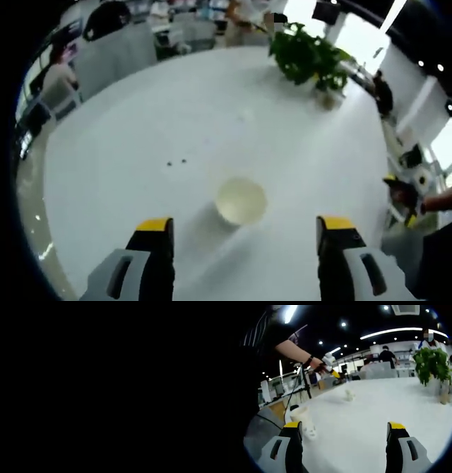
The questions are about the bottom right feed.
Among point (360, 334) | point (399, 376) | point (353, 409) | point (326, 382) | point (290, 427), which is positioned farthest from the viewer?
point (326, 382)

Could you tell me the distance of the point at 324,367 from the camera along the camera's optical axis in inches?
16.29

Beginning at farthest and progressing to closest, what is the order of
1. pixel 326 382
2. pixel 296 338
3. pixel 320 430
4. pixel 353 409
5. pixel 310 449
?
pixel 326 382, pixel 296 338, pixel 353 409, pixel 320 430, pixel 310 449

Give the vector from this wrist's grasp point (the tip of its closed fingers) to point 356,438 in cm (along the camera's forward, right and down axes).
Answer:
(6.0, 2.6, 8.8)

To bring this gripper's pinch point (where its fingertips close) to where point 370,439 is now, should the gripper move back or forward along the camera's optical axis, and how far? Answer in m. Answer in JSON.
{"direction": "forward", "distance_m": 0.041}

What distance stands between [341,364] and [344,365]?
0.907m

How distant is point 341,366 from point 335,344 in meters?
1.636

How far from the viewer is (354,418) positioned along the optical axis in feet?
0.945

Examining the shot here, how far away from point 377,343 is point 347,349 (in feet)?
7.851

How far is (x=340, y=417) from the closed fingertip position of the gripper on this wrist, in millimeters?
208

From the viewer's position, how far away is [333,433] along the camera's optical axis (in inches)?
8.91

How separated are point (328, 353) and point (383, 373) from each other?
921 mm

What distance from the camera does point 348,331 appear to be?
2715 mm

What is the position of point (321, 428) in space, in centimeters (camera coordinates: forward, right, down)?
(26.4, -8.8, 15.4)

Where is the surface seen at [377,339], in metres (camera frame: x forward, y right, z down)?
(3.724, 2.265, -3.396)

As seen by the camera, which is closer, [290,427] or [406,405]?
[290,427]

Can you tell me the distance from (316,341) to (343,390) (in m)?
3.463

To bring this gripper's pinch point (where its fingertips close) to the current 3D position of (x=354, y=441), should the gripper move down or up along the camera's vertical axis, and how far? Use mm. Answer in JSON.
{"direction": "down", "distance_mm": 93}

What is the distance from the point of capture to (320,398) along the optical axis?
0.692 m

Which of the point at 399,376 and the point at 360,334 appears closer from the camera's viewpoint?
the point at 399,376

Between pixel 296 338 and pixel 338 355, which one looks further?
pixel 338 355

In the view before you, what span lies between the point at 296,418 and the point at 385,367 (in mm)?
1195

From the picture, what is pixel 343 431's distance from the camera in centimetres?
23.1

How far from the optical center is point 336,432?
228 mm

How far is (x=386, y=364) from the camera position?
37.52 inches

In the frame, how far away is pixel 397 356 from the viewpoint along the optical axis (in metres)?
3.400

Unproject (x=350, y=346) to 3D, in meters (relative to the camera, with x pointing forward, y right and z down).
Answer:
(4.520, 0.510, -3.052)
